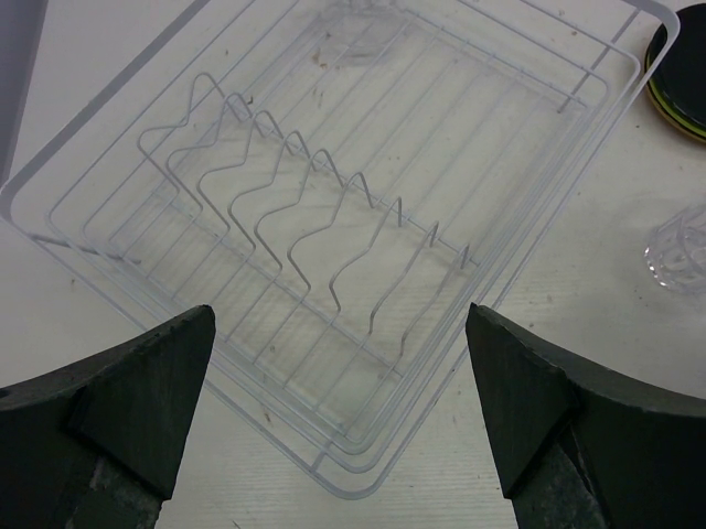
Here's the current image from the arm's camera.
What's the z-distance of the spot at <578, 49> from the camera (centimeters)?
~43.6 centimeters
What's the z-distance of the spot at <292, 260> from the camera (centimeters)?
~37.8 centimeters
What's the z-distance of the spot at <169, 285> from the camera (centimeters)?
~37.8 centimeters
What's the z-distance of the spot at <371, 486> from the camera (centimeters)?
~31.9 centimeters
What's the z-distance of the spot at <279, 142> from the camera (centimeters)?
~41.4 centimeters
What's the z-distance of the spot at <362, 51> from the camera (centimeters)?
~44.0 centimeters
